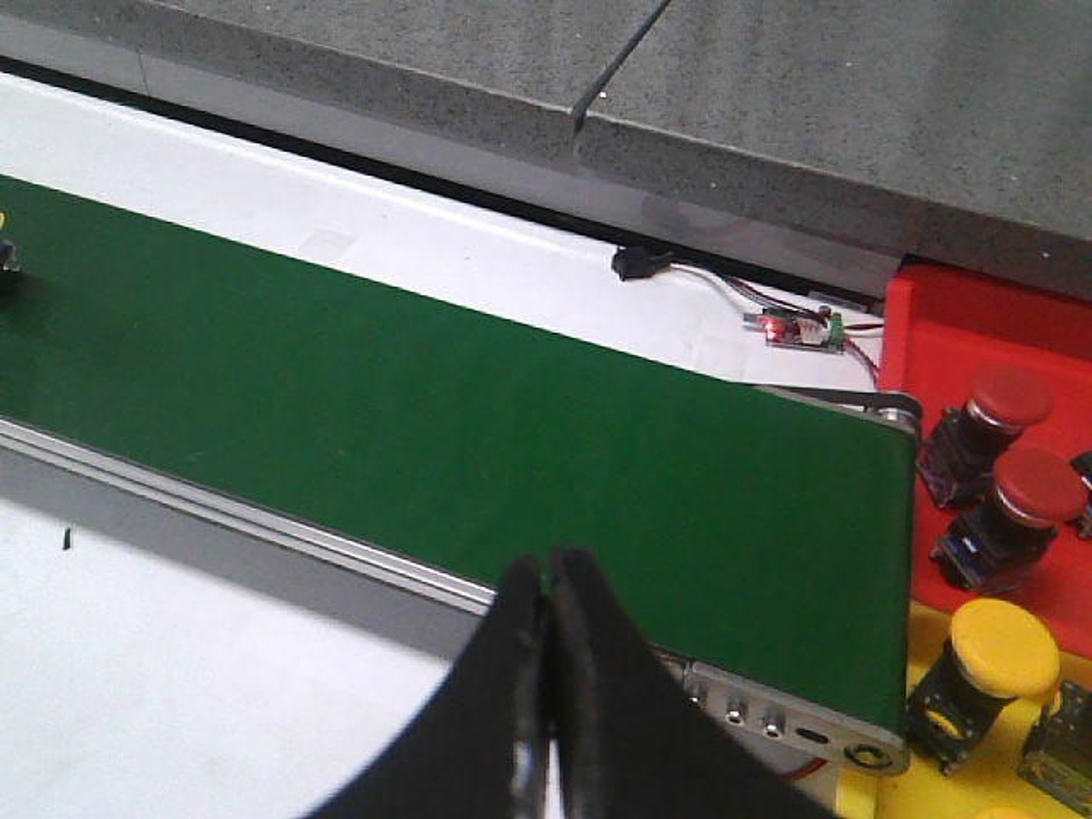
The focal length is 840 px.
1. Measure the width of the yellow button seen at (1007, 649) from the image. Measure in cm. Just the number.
3.7
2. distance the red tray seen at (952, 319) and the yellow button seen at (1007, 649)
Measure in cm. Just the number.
28.2
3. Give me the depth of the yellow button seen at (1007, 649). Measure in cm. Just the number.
30.9
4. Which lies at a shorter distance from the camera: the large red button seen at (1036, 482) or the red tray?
large red button
